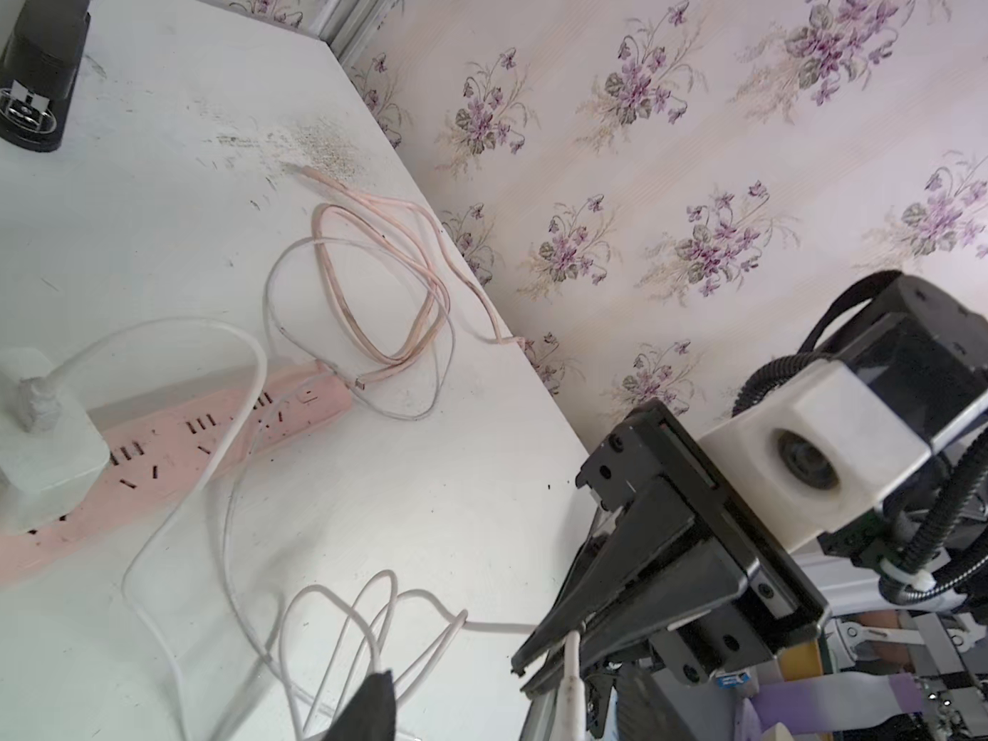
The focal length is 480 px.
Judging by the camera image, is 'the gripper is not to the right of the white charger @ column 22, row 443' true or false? False.
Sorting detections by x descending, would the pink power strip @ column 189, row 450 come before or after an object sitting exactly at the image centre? After.
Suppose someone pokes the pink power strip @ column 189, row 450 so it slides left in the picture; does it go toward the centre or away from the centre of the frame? Away from the centre.
